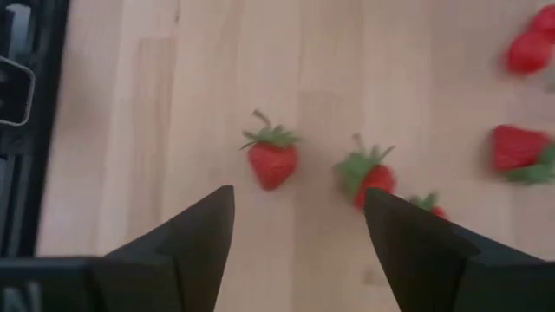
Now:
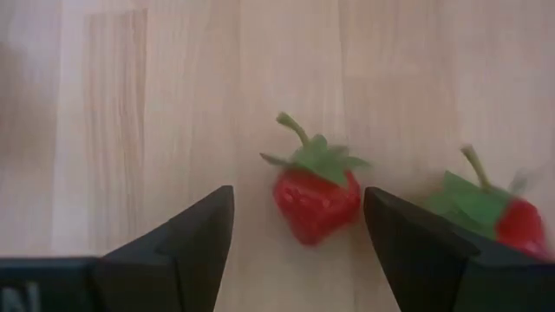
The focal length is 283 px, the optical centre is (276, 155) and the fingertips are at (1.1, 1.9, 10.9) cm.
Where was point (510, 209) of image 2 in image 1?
[373, 168]
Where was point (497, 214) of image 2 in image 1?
[364, 170]
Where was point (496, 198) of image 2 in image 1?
[368, 161]
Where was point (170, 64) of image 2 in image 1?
[190, 77]
